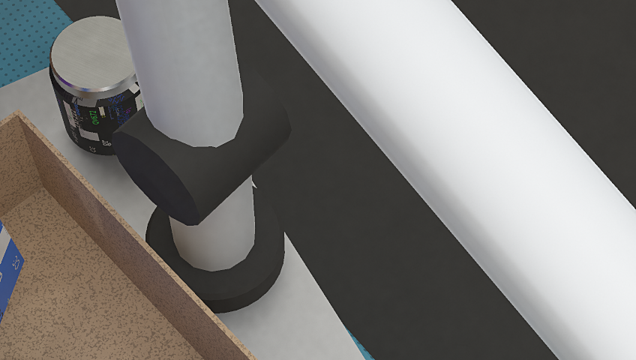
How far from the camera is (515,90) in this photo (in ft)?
1.782

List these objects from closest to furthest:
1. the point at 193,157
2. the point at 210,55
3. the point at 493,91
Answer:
1. the point at 493,91
2. the point at 210,55
3. the point at 193,157

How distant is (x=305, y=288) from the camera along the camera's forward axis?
1.054m

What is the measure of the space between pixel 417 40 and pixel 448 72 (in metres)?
0.020

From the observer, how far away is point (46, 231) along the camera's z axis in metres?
1.076

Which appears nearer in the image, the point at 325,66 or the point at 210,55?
the point at 325,66

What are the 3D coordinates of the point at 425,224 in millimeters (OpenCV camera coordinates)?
(157, 65, 1786)

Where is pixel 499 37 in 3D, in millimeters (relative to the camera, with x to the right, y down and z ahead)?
(290, -227, 1959)

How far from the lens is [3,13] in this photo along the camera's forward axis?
120.1 centimetres

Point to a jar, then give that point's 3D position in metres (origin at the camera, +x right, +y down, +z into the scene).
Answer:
(94, 81), at (-0.189, -0.083, 1.034)

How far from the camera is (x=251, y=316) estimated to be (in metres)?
1.041

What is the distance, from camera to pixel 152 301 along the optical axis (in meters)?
1.036

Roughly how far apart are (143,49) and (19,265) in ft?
0.925

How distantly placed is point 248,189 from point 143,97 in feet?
0.464

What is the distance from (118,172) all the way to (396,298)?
0.702m

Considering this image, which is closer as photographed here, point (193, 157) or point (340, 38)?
point (340, 38)

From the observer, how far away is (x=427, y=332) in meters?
1.700

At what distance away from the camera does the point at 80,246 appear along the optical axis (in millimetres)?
1069
